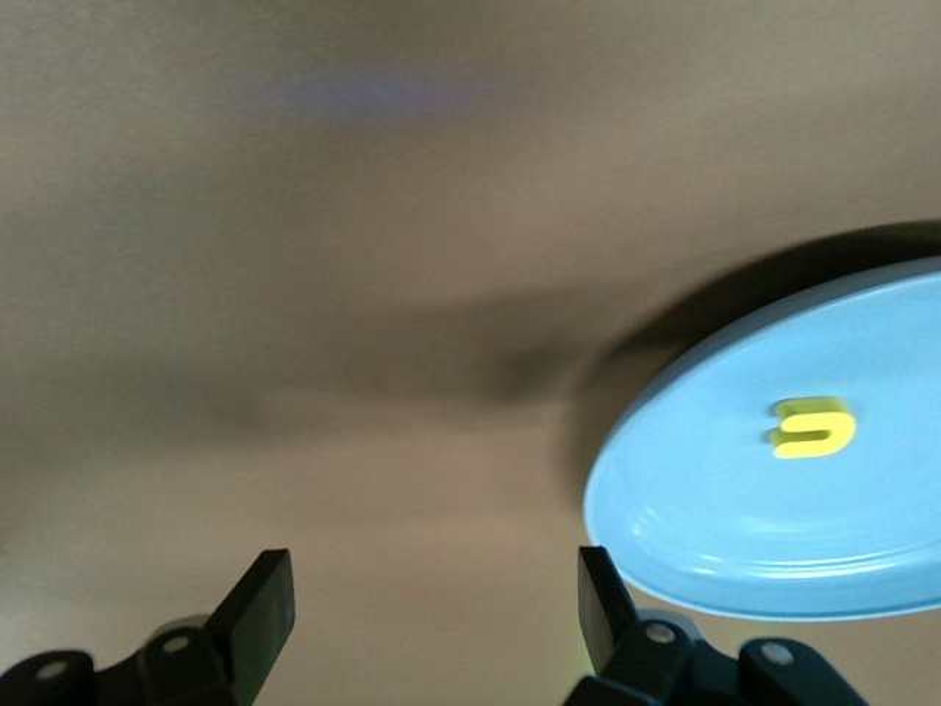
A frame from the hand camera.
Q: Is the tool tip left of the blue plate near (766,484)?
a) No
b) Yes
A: b
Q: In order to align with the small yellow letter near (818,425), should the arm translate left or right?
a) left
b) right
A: b
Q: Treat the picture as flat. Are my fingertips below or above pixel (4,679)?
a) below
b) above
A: b
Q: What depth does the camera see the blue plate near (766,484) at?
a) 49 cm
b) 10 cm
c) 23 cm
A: c
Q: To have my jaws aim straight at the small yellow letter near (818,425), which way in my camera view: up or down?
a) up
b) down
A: a
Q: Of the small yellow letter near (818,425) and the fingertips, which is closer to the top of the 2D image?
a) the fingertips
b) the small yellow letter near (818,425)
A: b
